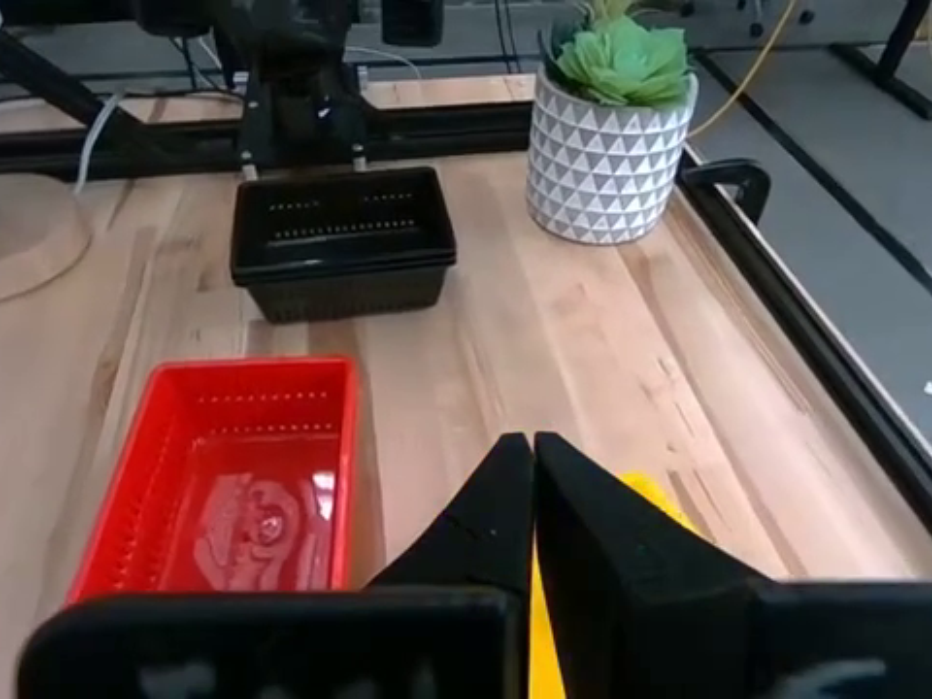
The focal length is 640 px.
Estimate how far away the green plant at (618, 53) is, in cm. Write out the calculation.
Physical size ≈ 10.9 cm
Endpoints: (542, 53), (686, 53)
Apparent size = 686 − 542 = 144 px
Distance from the camera = focal length × physical size ÷ apparent size = 640 × 10.9 ÷ 144 = 48.4 cm
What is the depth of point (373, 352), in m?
0.462
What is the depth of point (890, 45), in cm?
286.4
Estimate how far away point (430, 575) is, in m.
0.061
